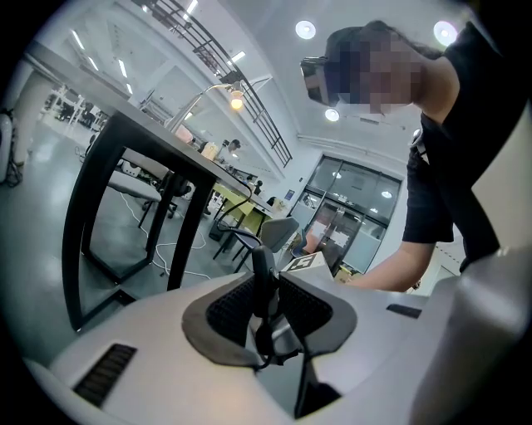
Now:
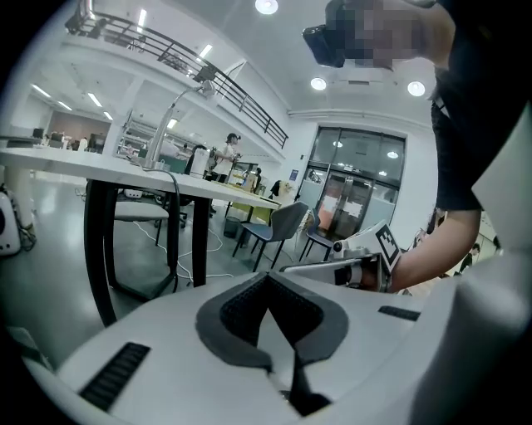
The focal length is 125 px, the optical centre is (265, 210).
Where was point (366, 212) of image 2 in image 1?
[351, 244]
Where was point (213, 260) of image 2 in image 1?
[193, 257]
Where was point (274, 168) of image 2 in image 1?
[272, 185]
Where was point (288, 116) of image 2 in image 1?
[296, 139]
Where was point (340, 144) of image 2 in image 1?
[339, 176]
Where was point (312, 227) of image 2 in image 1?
[297, 247]
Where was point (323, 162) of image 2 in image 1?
[320, 189]
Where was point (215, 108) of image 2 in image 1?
[232, 113]
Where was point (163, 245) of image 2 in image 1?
[146, 229]
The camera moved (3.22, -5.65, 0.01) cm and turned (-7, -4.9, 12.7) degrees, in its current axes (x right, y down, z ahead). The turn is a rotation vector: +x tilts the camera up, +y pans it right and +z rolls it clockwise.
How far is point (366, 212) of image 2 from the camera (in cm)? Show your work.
Same point in image 1: (351, 244)
Lens distortion: too large to triangulate
Depth by eye ~ 343.8 cm
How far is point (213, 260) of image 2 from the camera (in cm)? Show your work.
Same point in image 1: (193, 257)
Lens distortion: too large to triangulate
Depth by eye ~ 119.5 cm
